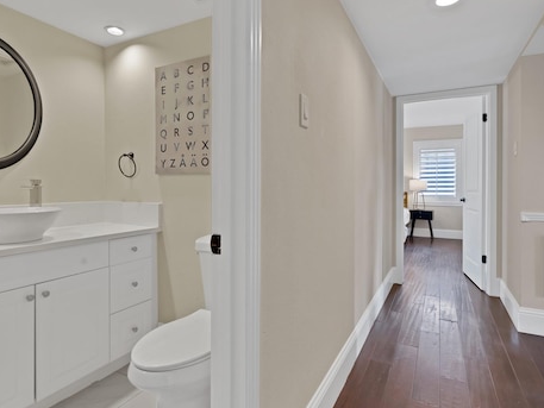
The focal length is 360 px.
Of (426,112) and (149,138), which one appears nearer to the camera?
(149,138)

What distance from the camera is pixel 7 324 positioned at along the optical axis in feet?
5.30

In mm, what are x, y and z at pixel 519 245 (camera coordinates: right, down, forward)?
(1886, 315, 2789)

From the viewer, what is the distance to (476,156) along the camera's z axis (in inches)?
154

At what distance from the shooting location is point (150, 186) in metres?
2.60

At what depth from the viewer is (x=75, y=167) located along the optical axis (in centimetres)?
259

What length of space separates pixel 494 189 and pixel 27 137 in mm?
3983

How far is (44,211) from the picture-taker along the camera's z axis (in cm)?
181

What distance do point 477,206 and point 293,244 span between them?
3277 mm

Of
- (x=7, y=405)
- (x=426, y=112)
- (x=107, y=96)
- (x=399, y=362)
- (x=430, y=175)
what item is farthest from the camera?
(x=430, y=175)

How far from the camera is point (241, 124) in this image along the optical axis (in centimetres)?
104

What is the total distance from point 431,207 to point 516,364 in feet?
18.8

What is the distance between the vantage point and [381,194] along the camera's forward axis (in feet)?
10.9

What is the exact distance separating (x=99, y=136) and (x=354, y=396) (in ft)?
8.26

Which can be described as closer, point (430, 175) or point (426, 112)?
point (426, 112)

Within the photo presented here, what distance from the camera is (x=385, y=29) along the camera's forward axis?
2.33m

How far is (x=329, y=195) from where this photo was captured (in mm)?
1782

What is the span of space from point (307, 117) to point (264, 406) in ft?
3.54

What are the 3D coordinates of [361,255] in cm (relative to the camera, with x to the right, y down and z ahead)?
(61, 35, 248)

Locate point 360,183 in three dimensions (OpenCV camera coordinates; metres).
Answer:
(0.60, -0.14, 2.45)

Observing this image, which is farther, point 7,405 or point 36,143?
point 36,143

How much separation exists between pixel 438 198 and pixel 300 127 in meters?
6.97

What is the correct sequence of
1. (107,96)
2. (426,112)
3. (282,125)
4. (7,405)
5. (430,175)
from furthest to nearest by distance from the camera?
(430,175), (426,112), (107,96), (7,405), (282,125)
